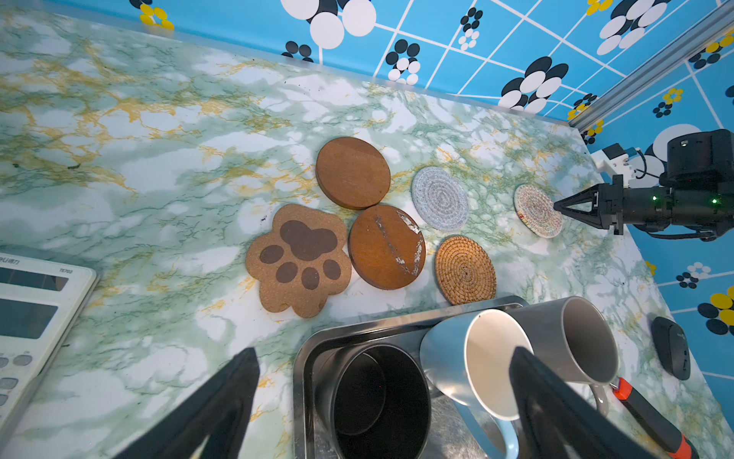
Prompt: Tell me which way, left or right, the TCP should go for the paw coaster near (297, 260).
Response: Left

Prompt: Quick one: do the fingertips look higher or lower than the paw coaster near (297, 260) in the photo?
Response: Lower

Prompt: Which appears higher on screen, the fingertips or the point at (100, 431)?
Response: The fingertips

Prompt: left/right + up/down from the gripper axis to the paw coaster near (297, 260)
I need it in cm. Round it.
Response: 10 cm to the left, 9 cm down

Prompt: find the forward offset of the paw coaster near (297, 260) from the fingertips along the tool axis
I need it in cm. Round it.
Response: 18 cm

